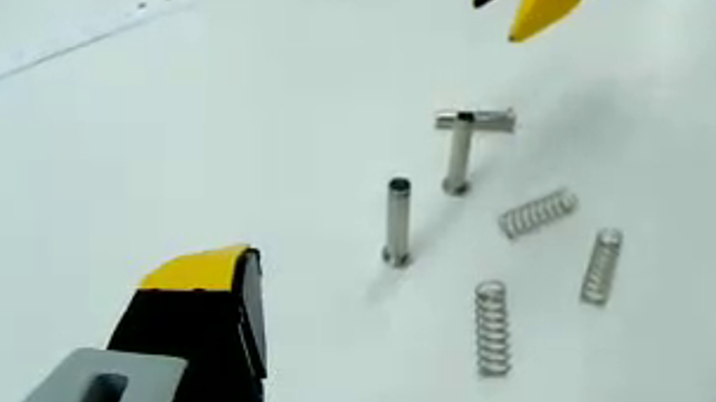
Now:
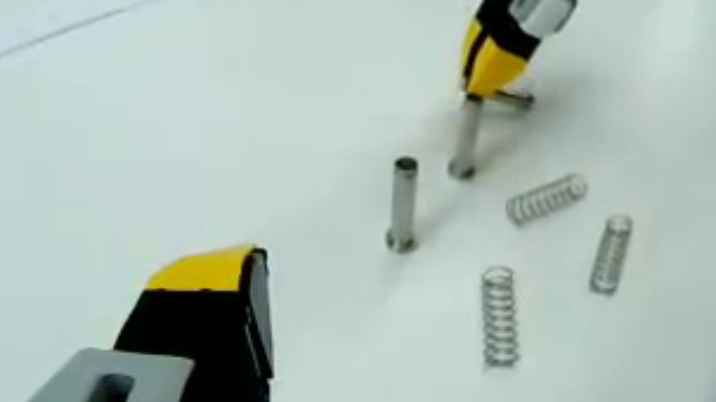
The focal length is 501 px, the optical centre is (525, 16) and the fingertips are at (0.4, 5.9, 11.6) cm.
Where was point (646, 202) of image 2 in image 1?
[638, 212]
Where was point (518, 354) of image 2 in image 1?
[511, 365]
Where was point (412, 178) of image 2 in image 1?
[406, 197]
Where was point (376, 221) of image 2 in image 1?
[371, 237]
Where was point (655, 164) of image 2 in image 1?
[648, 173]
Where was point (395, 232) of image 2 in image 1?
[391, 248]
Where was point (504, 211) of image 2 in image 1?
[496, 226]
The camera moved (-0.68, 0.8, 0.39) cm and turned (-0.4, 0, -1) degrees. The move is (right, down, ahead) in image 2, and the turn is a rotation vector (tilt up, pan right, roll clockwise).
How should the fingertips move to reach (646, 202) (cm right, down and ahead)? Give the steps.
Same point in image 1: (638, 212)
Lens distortion: significant, but it mostly cancels in the depth
Without the rotation = (638, 212) rotated by (0.4, 0, 1) degrees = (634, 210)
Disparity in x = 634 − 646 = -12 px
Pixels from centre = 634 − 525 = 109 px
Depth = (focal length × move right − pixels from centre × move ahead) ÷ disparity = (501 × (-0.68) − 109 × 0.39) ÷ (-12) = (-340.68 − 42.51) ÷ (-12) = -383.19 ÷ (-12) = 31.9 cm
Right of the camera ≈ 8.3 cm
Down from the camera ≈ 12.8 cm
From the fingertips = (right, down, depth) − fingertips = (8.3, 12.8, 31.9) − (0.4, 5.9, 11.6) = (7.9, 6.9, 20.3) cm
Would closing now pinch that exact spot? no
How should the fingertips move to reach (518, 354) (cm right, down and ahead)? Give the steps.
Same point in image 1: (511, 365)
Lens distortion: too large to triangulate
Estimated depth ≈ 19.5 cm
Right of the camera ≈ -0.3 cm
Down from the camera ≈ 15.8 cm
From the fingertips = (right, down, depth) − fingertips = (-0.3, 15.8, 19.5) − (0.4, 5.9, 11.6) = (-0.7, 9.9, 7.9) cm
Would closing now pinch that exact spot? no
